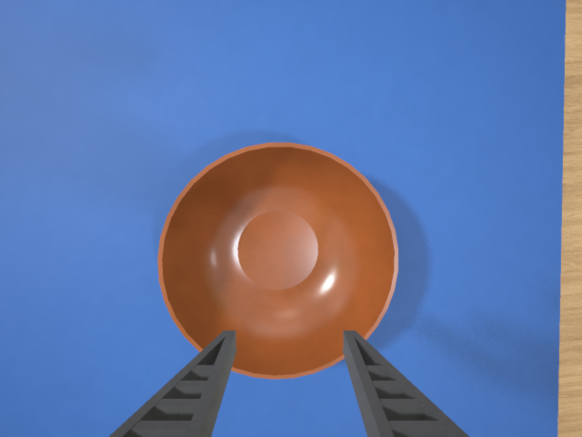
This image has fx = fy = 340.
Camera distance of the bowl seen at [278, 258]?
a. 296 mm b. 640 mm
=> a.
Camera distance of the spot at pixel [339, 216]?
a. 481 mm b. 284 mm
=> b.
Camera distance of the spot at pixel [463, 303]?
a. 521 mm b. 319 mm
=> b.
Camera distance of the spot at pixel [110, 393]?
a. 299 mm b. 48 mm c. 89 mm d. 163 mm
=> a.
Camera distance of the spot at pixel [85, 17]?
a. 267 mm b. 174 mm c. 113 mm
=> a.
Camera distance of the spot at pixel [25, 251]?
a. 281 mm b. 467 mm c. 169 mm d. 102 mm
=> a.
